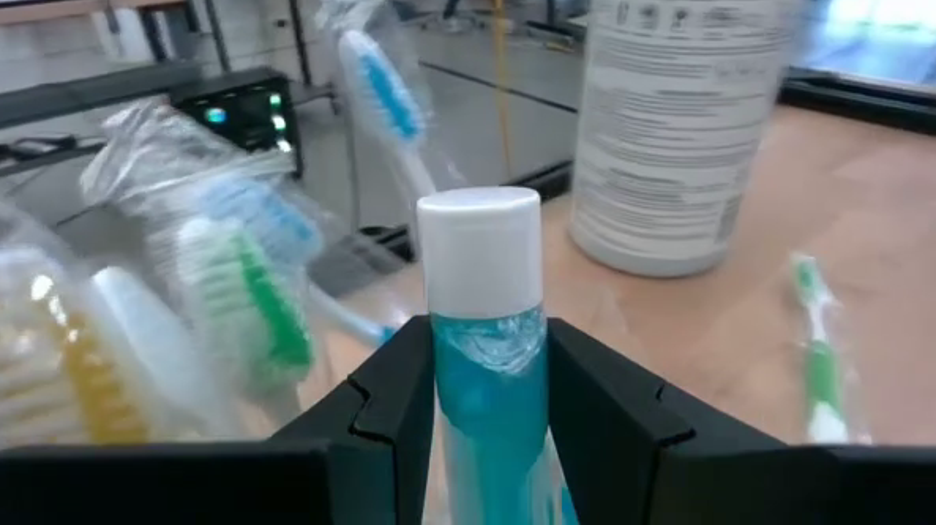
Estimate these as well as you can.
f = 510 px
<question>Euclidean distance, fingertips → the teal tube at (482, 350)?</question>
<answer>The distance separating the teal tube at (482, 350) from the fingertips is 2.0 centimeters.</answer>
